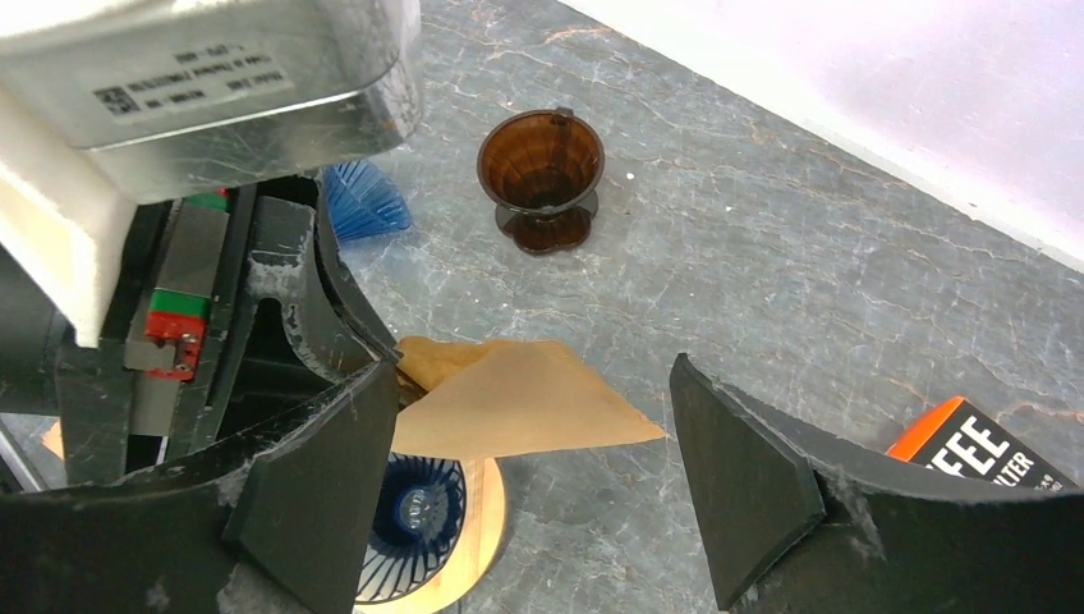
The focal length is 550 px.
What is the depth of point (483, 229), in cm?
53.1
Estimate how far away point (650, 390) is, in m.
0.457
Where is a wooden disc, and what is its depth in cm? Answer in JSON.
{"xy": [483, 482], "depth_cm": 33.9}
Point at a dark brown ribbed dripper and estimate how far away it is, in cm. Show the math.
Position in the image: (540, 156)
Opposite edges: (531, 112), (557, 248)
Size in pixels = √((557 - 531)² + (248 - 112)²) = 138 px
Real size ≈ 12.1 cm
Depth = focal length × real size / size in pixels = 550 × 12.1 / 138 = 48.2 cm
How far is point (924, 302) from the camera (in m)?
0.466
